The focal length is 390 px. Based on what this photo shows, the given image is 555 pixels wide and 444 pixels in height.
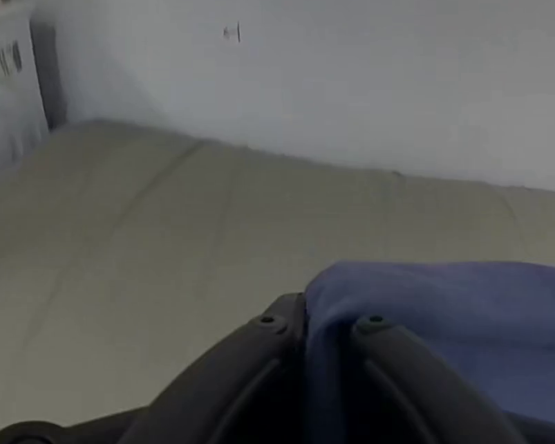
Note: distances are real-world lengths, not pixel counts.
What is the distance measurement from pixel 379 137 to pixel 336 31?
0.892 feet

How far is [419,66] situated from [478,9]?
0.183 meters

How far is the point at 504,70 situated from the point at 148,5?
2.894 ft

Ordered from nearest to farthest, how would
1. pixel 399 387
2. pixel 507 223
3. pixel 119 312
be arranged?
pixel 399 387
pixel 119 312
pixel 507 223

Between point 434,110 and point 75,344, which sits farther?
point 434,110

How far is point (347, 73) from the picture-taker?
2.699 ft

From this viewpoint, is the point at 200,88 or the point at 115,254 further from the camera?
the point at 200,88

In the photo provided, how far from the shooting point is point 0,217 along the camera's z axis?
0.641m

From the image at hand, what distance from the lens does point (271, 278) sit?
0.595 metres

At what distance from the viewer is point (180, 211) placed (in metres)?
0.708

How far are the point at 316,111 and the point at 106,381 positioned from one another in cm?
71.7

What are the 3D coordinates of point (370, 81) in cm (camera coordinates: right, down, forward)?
(20.8, -31.1, 81.9)

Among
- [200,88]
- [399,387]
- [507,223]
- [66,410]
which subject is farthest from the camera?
[200,88]

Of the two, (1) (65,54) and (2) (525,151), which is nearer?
(2) (525,151)

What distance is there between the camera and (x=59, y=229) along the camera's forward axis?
63.7cm

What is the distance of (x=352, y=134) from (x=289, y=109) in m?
0.164

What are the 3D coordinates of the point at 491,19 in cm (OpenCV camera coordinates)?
(44.7, -40.6, 65.5)

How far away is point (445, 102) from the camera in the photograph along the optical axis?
0.795 meters

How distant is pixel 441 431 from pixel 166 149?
0.896 metres

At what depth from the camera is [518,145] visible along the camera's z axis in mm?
803

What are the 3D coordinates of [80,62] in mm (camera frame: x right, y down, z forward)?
(-610, -442, 1031)

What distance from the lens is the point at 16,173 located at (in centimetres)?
75.5

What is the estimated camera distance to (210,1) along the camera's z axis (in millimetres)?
812
